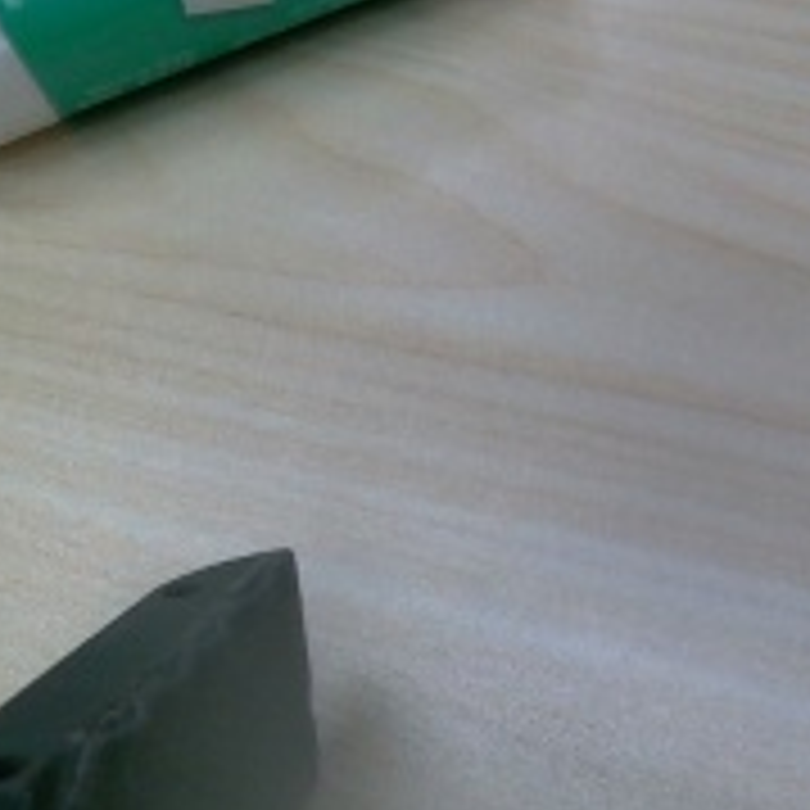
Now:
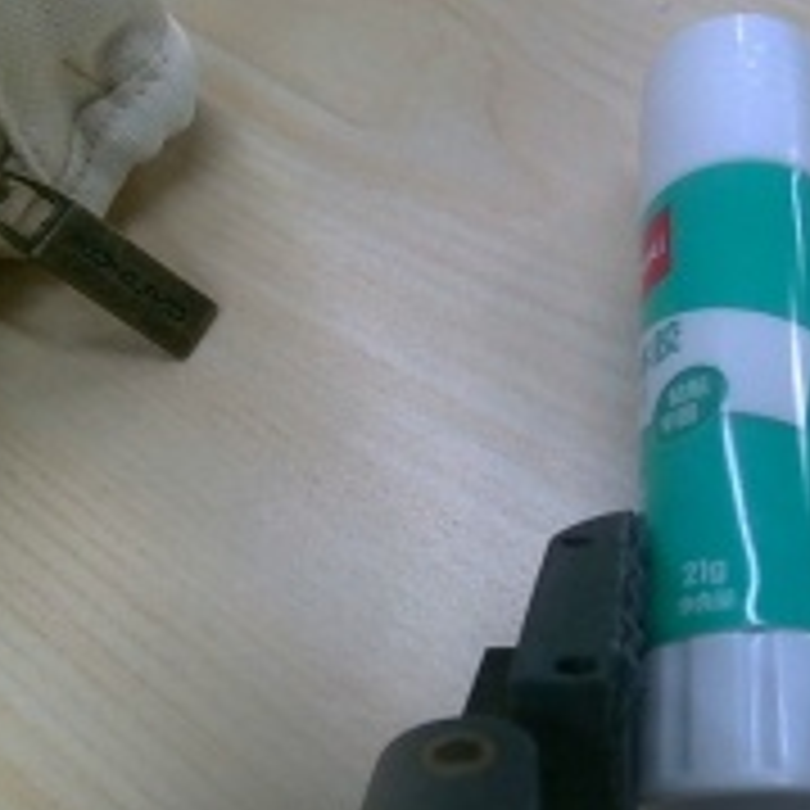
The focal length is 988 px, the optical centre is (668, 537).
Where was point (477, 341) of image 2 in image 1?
out of view
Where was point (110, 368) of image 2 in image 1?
out of view
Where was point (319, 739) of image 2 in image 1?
out of view
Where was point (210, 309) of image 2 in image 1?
out of view
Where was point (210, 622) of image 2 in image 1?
out of view
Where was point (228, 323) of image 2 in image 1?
out of view
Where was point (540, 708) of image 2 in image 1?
on the gripper
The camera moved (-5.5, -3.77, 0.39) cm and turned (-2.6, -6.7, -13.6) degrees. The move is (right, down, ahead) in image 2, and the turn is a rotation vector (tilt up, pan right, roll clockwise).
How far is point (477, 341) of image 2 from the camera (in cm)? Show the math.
In image 1: out of view, so can't triangulate
Depth ≈ 13.5 cm
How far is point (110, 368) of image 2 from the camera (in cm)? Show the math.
In image 1: out of view, so can't triangulate
Depth ≈ 13.2 cm
